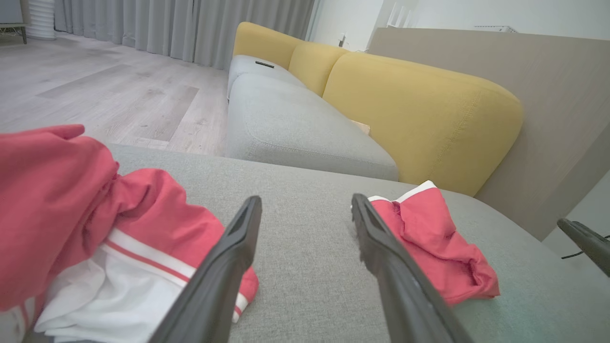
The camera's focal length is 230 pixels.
farther from lens, the fat yellow back cushion at 419,105 or the surface at 136,212: The fat yellow back cushion at 419,105.
the surface at 217,276 camera range: 6.7 cm.
the surface at 256,206 camera depth: 9.8 cm.
the surface at 256,206 to the fat yellow back cushion at 419,105 dist: 89.7 cm.
the surface at 268,229/the surface at 252,169 farther from lens: The surface at 252,169.
camera range to the surface at 215,56: 318.0 cm.
the surface at 203,88 z-depth: 214.0 cm.
